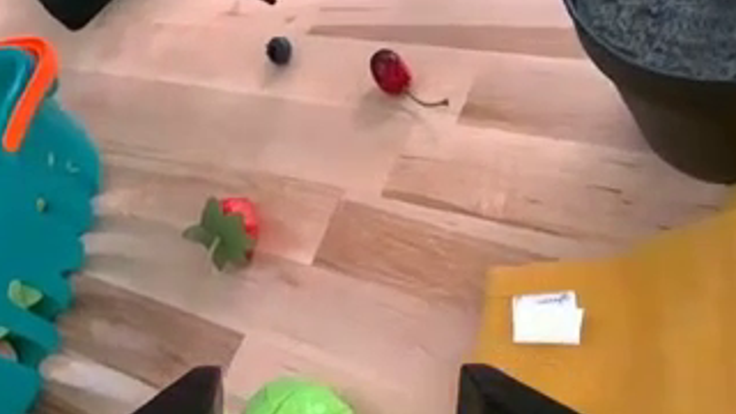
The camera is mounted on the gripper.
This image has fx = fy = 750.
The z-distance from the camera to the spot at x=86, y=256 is 17.2 inches.
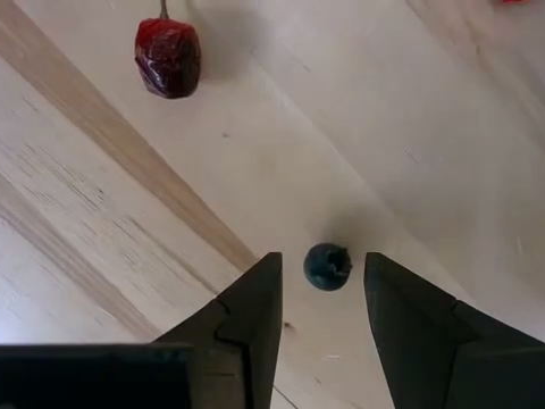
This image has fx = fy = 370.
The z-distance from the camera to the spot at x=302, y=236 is 4.9 inches.
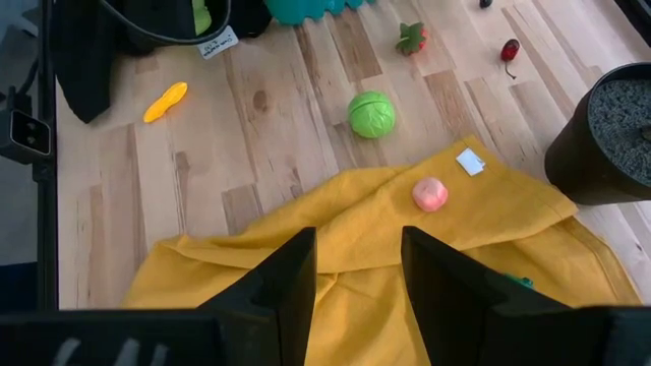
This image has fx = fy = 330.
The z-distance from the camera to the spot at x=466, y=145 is 14.0 inches.
